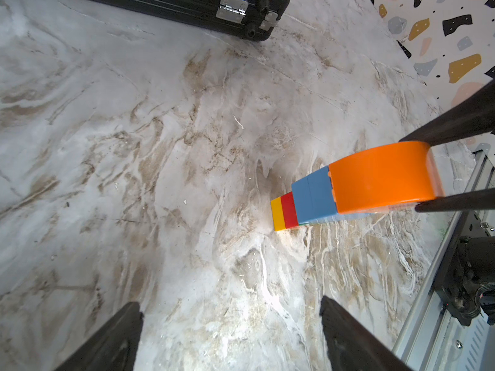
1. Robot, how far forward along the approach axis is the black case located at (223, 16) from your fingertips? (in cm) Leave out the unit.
23.8
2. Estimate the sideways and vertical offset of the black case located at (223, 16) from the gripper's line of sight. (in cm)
0.9 left, 15.0 up
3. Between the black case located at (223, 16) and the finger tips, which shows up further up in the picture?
the black case located at (223, 16)
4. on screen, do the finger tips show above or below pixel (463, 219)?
below
